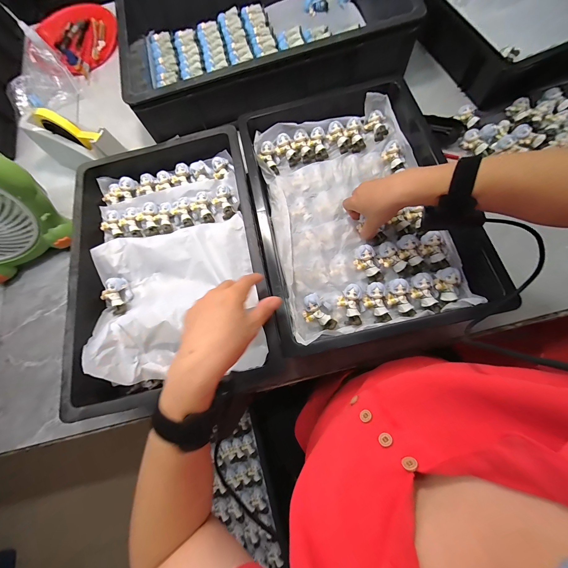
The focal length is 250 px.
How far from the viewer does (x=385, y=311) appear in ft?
1.233

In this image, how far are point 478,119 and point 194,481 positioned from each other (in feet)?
2.343

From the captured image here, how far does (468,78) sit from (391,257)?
1.358 ft

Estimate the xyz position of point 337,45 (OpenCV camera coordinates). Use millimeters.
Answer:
(99, -443, 461)

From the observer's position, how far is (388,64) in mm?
504

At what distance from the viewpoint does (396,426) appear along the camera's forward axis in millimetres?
219

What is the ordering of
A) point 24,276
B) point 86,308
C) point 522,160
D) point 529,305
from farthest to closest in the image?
point 24,276
point 529,305
point 86,308
point 522,160

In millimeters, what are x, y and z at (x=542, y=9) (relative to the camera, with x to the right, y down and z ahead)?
(545, -579, 523)

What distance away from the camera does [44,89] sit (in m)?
0.613

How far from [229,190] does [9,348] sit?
1.692ft

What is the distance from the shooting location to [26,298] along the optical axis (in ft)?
1.649

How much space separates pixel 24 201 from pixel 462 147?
78.7cm

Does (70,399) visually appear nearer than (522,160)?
No

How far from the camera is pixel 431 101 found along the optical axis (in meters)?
0.533

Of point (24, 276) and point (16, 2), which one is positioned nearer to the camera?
point (24, 276)

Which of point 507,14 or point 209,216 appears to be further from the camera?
point 507,14

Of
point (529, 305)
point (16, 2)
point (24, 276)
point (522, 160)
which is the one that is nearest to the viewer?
point (522, 160)

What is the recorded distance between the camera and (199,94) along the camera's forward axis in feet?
1.604

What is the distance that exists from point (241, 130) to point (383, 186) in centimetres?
28.2

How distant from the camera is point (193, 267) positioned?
416 mm

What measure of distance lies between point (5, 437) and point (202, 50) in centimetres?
90.3

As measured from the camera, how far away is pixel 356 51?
0.478 m

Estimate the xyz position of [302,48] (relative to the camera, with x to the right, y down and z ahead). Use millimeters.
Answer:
(33, -434, 457)
